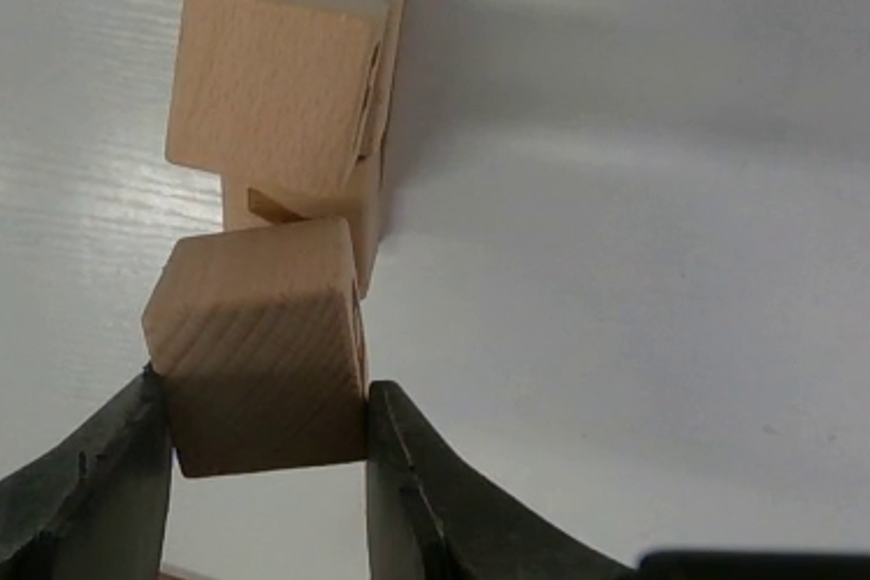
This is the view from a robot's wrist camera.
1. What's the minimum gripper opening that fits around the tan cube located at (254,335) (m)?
Approximately 0.031 meters.
